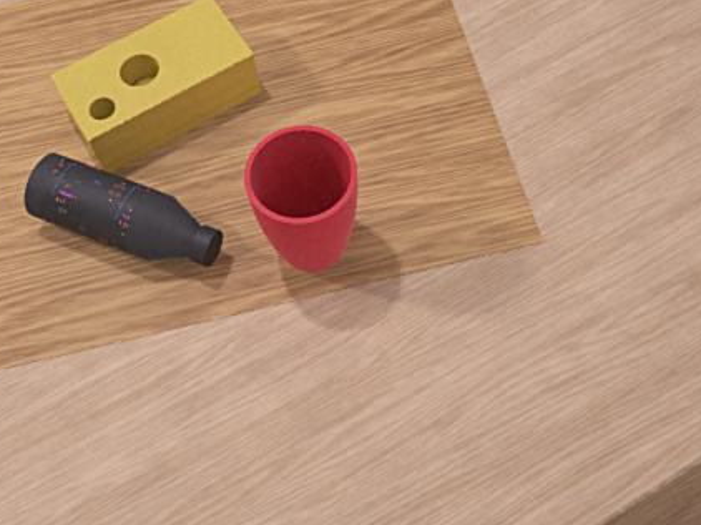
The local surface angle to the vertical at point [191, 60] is 90 deg.
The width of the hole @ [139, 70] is 3 cm.
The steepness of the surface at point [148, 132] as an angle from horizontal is 90 deg.
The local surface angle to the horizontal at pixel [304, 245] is 85 deg.
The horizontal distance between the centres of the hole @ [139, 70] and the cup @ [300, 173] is 19 cm.
